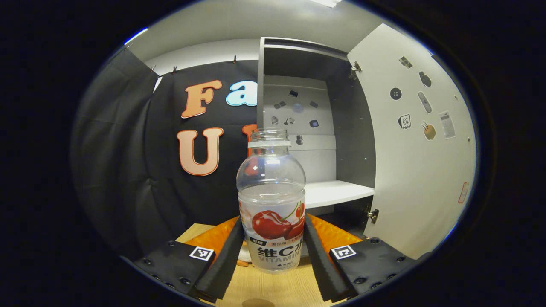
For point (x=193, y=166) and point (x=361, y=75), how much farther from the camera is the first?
About 38.9 cm.
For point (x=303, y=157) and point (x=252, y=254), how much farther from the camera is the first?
About 48.5 cm.
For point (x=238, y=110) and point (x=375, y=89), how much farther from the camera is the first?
About 48.9 cm.
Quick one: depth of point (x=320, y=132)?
About 61.8 cm.
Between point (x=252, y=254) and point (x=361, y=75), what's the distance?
About 61.2 cm.
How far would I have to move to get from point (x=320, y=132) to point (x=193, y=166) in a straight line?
About 73.7 cm.
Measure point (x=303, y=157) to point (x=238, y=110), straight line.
About 50.7 cm.
